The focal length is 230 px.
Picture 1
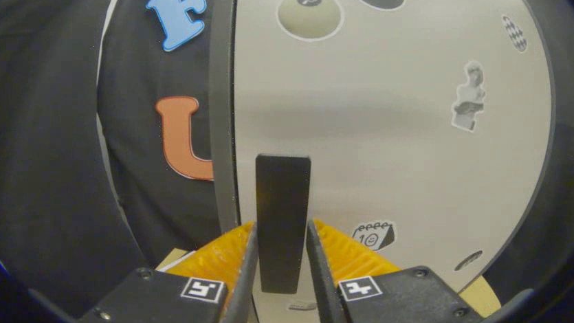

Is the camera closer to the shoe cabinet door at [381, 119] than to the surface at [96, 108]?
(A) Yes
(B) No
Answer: A
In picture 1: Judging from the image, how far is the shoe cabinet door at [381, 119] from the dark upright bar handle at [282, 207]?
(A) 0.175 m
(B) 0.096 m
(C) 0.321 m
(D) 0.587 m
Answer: B
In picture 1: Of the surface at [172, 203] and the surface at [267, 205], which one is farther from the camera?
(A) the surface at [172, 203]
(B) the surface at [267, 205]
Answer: A
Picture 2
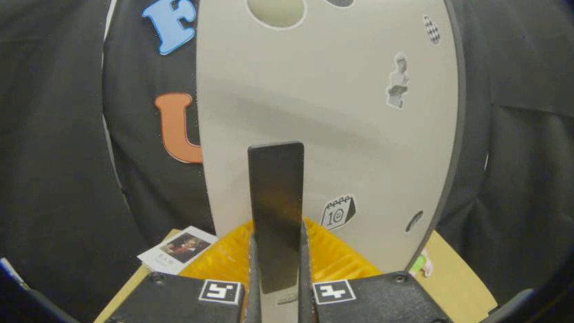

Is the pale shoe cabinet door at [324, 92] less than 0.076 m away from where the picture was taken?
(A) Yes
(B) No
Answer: B
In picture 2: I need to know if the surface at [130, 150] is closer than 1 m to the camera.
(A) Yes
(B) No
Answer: A
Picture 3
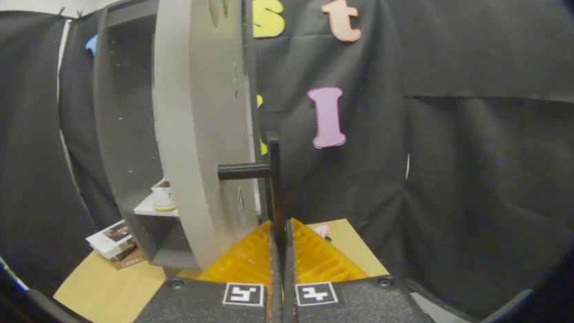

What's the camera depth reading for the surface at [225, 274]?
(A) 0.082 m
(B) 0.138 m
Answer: A
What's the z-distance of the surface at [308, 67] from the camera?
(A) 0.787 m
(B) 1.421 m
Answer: A
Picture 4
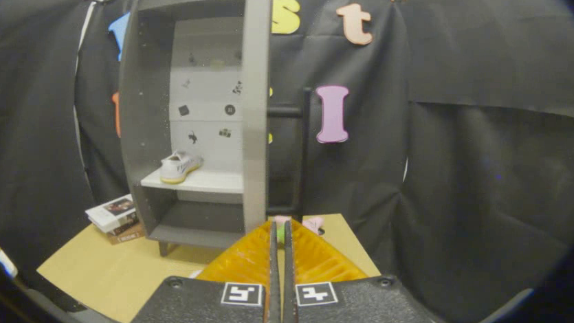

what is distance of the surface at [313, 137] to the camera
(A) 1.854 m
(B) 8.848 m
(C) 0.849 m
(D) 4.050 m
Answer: C
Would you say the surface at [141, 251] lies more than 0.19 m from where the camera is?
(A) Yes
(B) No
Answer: A
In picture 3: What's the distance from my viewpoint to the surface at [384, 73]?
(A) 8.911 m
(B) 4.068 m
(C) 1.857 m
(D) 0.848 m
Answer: D
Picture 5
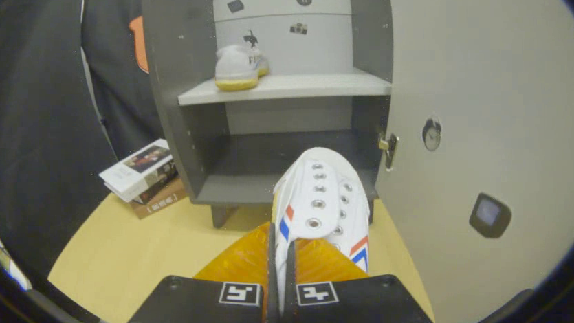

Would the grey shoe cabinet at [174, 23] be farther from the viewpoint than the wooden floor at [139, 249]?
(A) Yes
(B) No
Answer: B
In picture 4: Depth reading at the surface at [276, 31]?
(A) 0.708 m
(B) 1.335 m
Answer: A
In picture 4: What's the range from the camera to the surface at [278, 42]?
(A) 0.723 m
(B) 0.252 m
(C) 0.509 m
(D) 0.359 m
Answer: A
